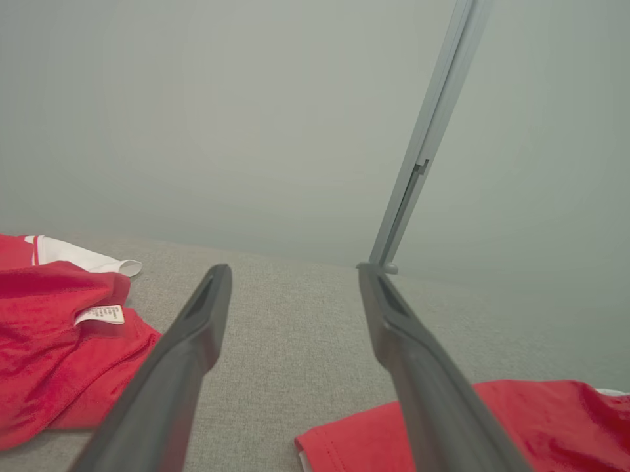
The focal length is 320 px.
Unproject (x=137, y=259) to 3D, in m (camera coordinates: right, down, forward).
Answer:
(-0.206, 0.029, 0.367)

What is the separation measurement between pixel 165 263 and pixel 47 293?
166 millimetres

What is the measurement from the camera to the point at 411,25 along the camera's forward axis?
0.577 m

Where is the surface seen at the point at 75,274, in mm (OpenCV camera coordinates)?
(-169, 28, 219)

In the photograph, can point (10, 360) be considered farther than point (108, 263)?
No

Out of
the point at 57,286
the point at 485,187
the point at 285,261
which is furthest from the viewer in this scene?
the point at 485,187

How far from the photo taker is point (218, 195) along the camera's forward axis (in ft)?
2.230

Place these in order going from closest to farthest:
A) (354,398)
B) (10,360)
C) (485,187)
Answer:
(10,360)
(354,398)
(485,187)

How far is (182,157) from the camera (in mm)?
636

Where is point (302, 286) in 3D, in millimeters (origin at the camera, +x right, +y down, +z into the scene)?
(-15, 61, 387)

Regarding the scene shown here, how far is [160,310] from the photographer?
0.293 meters

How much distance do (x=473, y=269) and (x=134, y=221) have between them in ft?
2.704

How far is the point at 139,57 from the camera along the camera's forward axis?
54.8 centimetres

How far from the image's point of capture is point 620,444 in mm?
247

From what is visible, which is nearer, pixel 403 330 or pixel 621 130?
pixel 403 330

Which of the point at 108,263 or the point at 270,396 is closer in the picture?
the point at 270,396

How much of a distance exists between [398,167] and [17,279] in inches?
25.62

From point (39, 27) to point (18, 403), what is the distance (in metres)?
0.646

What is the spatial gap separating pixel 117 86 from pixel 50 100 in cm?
13.2

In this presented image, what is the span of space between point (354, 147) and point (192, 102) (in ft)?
1.076

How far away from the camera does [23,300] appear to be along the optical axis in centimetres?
19.3

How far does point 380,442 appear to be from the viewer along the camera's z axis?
20.8 cm

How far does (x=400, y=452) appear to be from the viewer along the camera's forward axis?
211 millimetres
